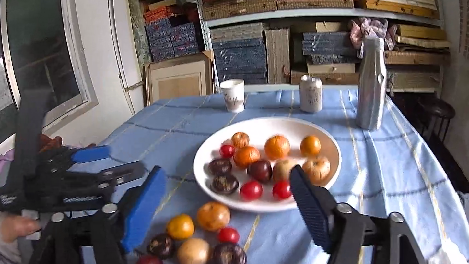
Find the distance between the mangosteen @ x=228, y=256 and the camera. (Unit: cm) Approx. 18.8 centimetres.
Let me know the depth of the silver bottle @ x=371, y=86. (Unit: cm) Approx. 35.4 centimetres.
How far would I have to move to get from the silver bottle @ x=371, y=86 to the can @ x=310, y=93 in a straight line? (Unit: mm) Approx. 168 millimetres.
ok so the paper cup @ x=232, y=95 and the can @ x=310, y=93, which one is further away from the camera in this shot The paper cup.
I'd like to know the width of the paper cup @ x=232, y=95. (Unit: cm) Approx. 6.2 centimetres.
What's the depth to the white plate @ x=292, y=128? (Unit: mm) Approx. 418 millimetres.
